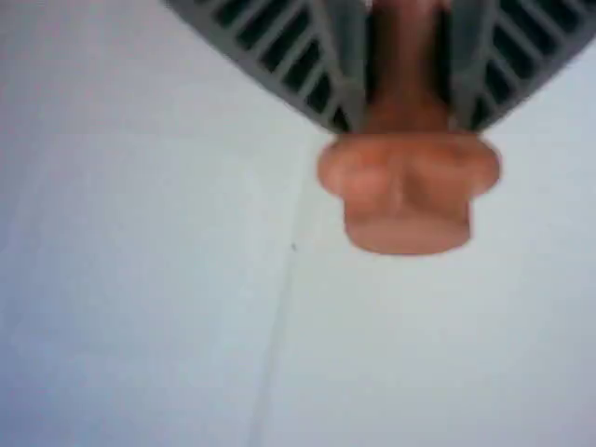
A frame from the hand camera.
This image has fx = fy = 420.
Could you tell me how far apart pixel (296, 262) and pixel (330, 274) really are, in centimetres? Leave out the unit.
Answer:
1.9
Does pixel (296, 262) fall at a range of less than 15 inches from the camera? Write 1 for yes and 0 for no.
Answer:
1
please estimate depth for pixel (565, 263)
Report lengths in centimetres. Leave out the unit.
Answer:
21.3
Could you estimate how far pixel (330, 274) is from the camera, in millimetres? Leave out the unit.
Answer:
225
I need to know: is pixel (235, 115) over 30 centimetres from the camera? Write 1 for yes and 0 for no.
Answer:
0
